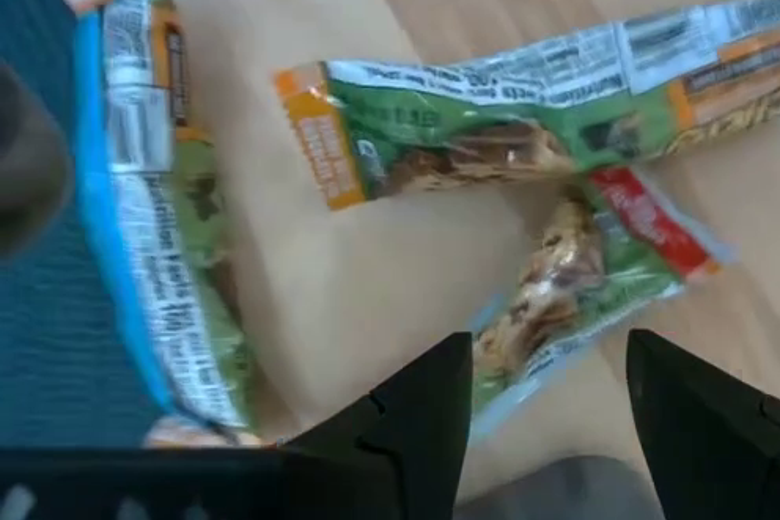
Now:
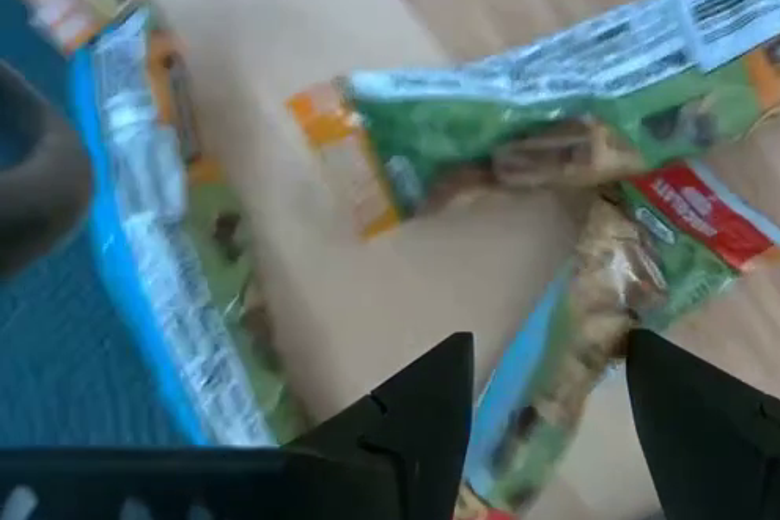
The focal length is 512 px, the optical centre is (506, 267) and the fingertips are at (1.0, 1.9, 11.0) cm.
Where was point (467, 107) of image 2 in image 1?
[430, 101]
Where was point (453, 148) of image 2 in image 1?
[415, 136]
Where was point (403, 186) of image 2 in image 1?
[369, 165]
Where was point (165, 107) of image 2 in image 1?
[161, 72]
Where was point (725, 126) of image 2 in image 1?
[648, 141]
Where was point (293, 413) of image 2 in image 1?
[245, 365]
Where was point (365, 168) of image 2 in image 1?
[336, 146]
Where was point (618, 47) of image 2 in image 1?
[567, 67]
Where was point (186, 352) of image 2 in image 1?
[151, 295]
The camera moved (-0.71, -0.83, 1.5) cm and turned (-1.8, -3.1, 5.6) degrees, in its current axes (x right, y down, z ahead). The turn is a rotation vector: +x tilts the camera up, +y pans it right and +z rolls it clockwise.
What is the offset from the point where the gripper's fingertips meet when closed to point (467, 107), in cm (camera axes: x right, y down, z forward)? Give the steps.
Match in image 1: (430, 101)
Lens distortion: small
Corrected for the turn = (430, 101) rotated by (1.8, 3.1, -5.6) degrees = (441, 91)
Shift in x = 441 - 467 = -26 px
Pixels from centre = 441 - 506 = -65 px
Depth = (focal length × move right - pixels from centre × move ahead) / shift = (512 × (-0.71) - (-65) × 1.5) / (-26) = (-363.52 - (-97.5)) / (-26) = -266.02 / (-26) = 10.2 cm
Right of the camera = (x - centre x) × depth / focal length = (467 - 506) × 10.2 / 512 = -0.8 cm
Down from the camera = (y - centre y) × depth / focal length = (107 - 267) × 10.2 / 512 = -3.2 cm
From the fingertips = (right, down, depth) - fingertips = (-0.8, -3.2, 10.2) - (1.0, 1.9, 11.0) = (-1.8, -5.1, -0.8) cm
Between the fingers? no
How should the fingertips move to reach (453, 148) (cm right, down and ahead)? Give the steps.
Match in image 1: (415, 136)
Lens distortion: small
Corrected for the turn = (415, 136) rotated by (1.8, 3.1, -5.6) degrees = (430, 128)
Shift in x = 430 - 453 = -23 px
Pixels from centre = 430 - 506 = -76 px
Depth = (focal length × move right - pixels from centre × move ahead) / shift = (512 × (-0.71) - (-76) × 1.5) / (-23) = (-363.52 - (-114)) / (-23) = -249.52 / (-23) = 10.8 cm
Right of the camera = (x - centre x) × depth / focal length = (453 - 506) × 10.8 / 512 = -1.1 cm
Down from the camera = (y - centre y) × depth / focal length = (148 - 267) × 10.8 / 512 = -2.5 cm
From the fingertips = (right, down, depth) - fingertips = (-1.1, -2.5, 10.8) - (1.0, 1.9, 11.0) = (-2.1, -4.4, -0.2) cm
Between the fingers? no
